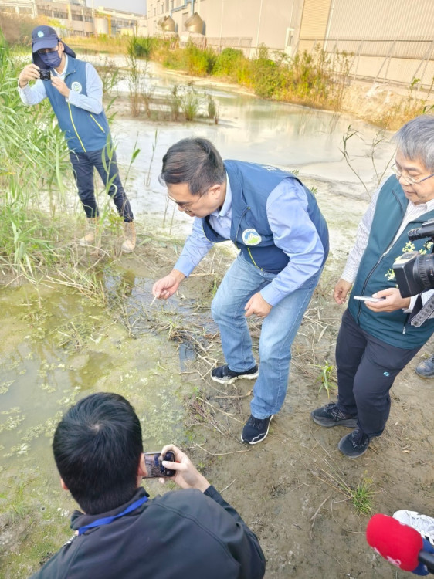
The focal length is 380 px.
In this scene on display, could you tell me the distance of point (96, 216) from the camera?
11.6 ft

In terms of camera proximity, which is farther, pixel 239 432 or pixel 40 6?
pixel 40 6

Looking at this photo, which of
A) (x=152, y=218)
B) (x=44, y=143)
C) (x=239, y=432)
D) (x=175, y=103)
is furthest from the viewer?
(x=175, y=103)

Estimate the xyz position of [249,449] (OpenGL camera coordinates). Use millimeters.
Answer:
(176, -858, -2014)

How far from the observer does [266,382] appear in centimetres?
191

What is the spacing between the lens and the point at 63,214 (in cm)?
390

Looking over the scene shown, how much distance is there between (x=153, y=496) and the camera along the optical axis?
5.81 feet

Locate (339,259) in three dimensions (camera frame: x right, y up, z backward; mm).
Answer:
(1210, 294, -3721)

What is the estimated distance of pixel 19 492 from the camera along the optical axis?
1728 mm

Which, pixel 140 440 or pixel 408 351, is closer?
pixel 140 440

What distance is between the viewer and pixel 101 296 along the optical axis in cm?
298

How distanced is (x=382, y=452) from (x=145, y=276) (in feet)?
7.47

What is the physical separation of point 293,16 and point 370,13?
5.95 metres

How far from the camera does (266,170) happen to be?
1.62 m

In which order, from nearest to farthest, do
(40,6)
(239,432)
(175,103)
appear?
(239,432), (175,103), (40,6)

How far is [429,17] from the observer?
35.3 ft

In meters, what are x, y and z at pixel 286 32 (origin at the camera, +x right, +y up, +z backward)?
(3.38, 12.61, -18.42)

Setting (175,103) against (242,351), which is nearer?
(242,351)

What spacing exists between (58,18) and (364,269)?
38.5 meters

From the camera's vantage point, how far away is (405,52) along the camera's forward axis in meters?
11.5

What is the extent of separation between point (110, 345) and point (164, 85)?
13119mm

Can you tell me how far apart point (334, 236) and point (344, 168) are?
2743 millimetres

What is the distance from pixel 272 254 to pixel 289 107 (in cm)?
1139
